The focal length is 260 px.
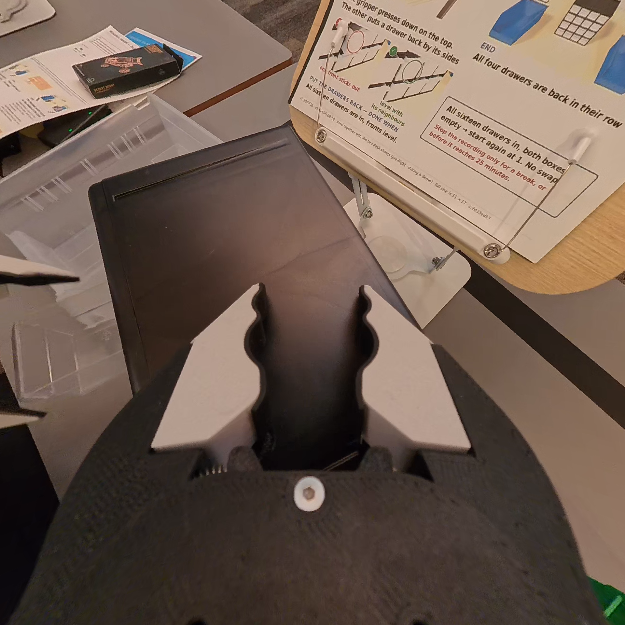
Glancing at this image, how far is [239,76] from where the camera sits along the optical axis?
572 mm

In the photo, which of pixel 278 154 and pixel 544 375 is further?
pixel 544 375

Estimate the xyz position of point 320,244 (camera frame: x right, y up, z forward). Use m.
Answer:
(0.005, 0.044, 0.169)

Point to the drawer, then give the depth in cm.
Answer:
(50, 358), 33.2 cm

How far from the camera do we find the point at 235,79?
0.57 meters

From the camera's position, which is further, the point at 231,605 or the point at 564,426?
the point at 564,426

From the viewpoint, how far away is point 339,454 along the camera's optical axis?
0.418ft

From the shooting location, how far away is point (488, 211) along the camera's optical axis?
217 millimetres

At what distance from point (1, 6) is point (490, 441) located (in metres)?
1.26

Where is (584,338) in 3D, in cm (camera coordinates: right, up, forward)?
(37.6, -3.5, 36.3)

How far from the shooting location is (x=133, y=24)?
0.64 metres

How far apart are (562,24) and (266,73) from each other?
0.60 meters

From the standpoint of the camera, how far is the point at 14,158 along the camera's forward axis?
49.0 centimetres

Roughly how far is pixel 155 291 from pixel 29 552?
0.38m

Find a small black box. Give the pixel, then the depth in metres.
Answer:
[125, 69], 0.523 metres

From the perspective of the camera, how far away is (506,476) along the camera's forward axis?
0.184ft

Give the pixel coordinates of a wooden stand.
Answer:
(560, 275)

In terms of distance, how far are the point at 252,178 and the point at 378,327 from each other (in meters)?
0.15

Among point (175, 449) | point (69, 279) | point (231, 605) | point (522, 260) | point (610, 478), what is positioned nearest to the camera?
point (231, 605)

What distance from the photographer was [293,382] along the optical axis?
13.9 centimetres
